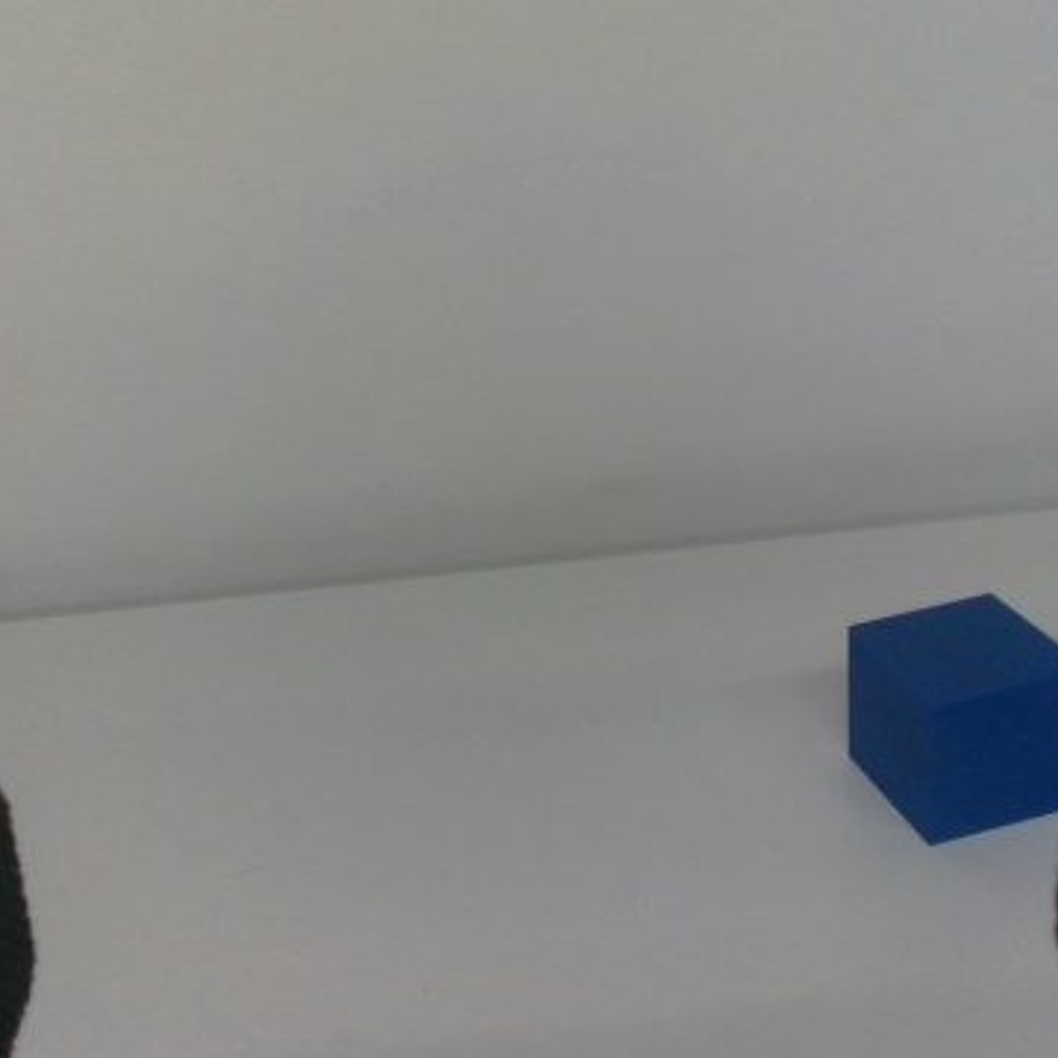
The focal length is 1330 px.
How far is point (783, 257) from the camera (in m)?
0.595
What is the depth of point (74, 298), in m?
0.585
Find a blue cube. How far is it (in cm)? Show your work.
Position in the image: (968, 715)
Opposite edges: (943, 607), (996, 827)
Size in pixels = sqrt((996 - 943)^2 + (827 - 607)^2) = 226 px
Real size: about 7.0 cm
Distance from the camera = focal length * real size / size in pixels = 1330 * 7.0 / 226 = 41.2 cm
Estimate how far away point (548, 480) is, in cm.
63.6
